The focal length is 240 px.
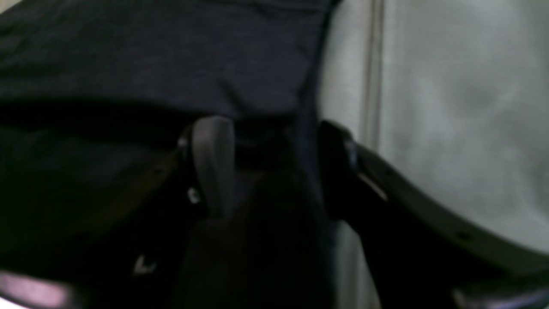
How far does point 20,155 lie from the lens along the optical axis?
137mm

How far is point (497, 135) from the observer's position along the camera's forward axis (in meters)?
0.139

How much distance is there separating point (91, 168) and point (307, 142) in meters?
0.122

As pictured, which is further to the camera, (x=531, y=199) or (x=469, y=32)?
(x=469, y=32)

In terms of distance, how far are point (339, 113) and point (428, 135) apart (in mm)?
54

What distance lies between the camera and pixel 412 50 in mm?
158

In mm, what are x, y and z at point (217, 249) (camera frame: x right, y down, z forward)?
(-28, 46, 115)

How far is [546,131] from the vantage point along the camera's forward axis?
0.454 feet

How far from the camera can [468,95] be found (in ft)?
0.484

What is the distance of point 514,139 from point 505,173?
0.023 m

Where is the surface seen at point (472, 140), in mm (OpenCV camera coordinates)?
(118, -8, 139)

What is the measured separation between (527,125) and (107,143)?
25.2cm

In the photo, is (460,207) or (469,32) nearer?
(460,207)

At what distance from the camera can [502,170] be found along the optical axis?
13.4 centimetres

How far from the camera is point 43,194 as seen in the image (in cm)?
12.8

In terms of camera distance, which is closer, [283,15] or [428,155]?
[428,155]

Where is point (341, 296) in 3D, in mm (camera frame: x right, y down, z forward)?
(32, 67, 111)

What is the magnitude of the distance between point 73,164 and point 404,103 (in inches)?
7.94

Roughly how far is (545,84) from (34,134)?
32.2 cm

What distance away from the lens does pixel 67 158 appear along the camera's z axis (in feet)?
0.444

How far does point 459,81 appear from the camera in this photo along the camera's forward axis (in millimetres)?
150
